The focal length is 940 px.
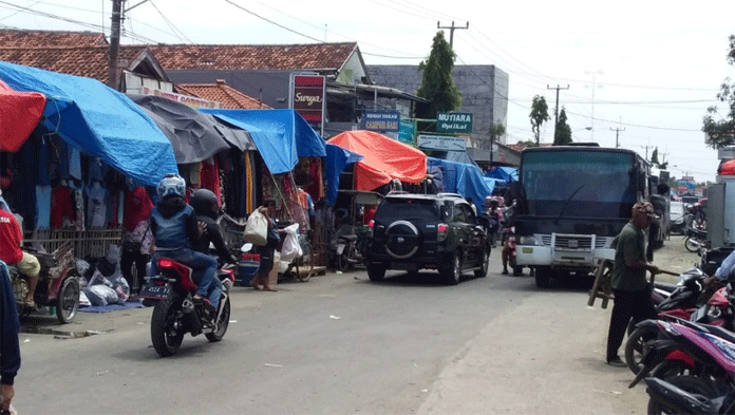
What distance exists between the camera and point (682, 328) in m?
7.02

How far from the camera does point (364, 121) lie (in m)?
38.4

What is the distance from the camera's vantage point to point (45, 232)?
14.2 meters

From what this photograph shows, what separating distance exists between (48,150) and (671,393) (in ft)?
34.2

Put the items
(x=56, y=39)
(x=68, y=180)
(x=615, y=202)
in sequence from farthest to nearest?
(x=56, y=39), (x=615, y=202), (x=68, y=180)

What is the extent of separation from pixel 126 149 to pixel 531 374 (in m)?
7.41

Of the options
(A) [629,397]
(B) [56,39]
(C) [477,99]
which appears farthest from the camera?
(C) [477,99]

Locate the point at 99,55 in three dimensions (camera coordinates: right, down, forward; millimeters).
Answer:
(-9526, -5411, 33531)

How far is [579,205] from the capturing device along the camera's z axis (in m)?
19.9

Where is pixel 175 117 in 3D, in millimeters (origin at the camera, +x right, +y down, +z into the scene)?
(-3579, -1676, 17594)

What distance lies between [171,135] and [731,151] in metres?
15.8

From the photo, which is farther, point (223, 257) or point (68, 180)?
point (68, 180)

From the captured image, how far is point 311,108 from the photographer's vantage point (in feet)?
114

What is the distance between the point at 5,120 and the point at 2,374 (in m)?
7.61

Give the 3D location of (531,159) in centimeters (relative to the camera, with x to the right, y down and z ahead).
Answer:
(358, -104, 2056)

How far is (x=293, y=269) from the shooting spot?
20453 millimetres

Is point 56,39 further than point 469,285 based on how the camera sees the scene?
Yes

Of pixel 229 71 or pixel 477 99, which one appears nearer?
pixel 229 71

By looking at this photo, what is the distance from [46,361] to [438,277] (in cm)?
1346

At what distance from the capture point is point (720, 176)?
69.9ft

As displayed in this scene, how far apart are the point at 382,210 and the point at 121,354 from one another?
419 inches

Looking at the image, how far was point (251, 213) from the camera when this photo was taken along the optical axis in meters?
19.0

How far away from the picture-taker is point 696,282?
9.87m
